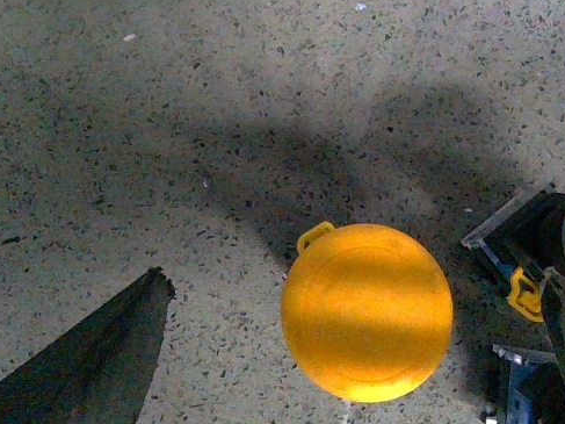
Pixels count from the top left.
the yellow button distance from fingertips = 6 mm
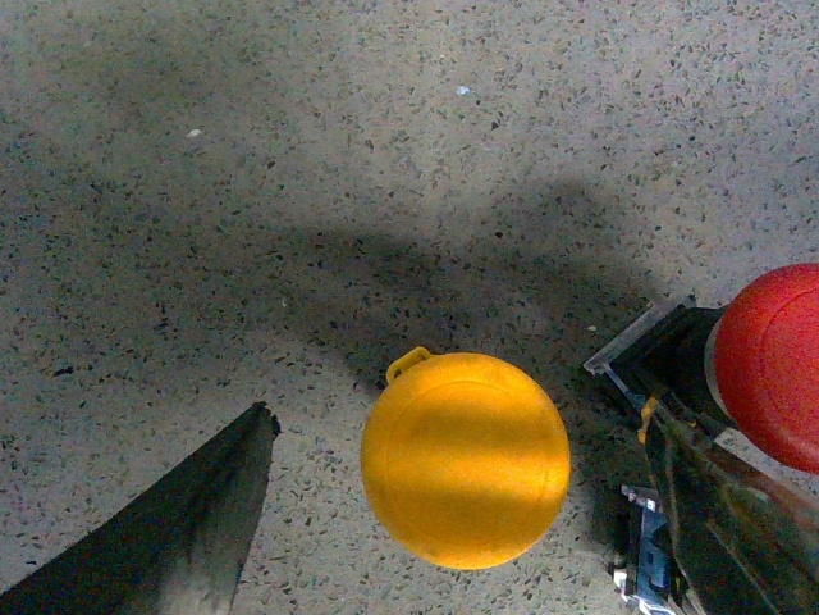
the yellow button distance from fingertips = 12 mm
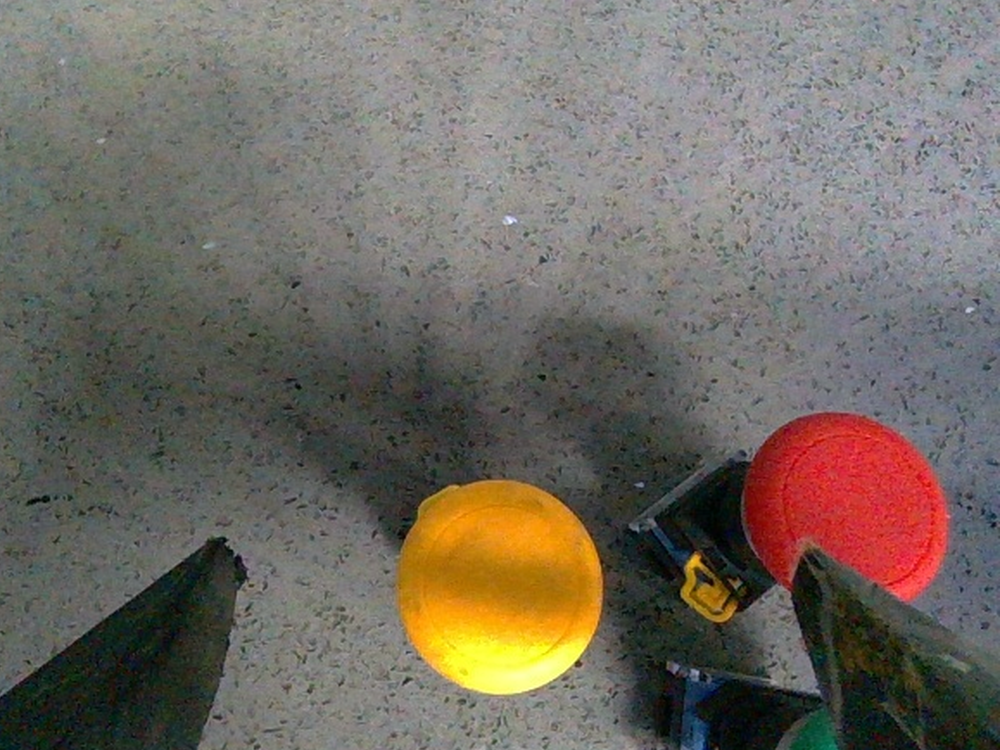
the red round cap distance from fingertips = 71 mm
